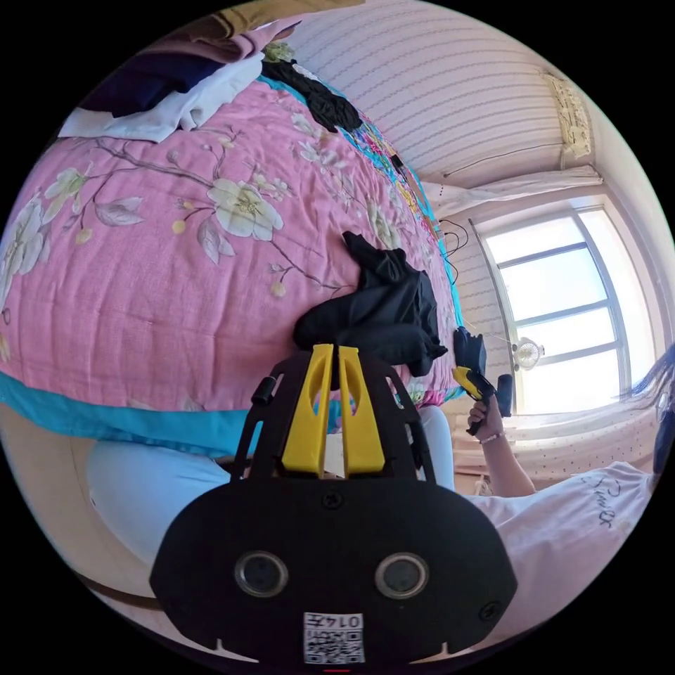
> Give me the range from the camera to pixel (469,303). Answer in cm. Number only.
169.2
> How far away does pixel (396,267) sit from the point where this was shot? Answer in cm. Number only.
43.2
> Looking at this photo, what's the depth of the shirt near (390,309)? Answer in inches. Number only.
15.1
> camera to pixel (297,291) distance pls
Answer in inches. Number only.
9.6
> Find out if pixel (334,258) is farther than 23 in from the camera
No.
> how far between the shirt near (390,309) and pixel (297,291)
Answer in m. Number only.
0.210
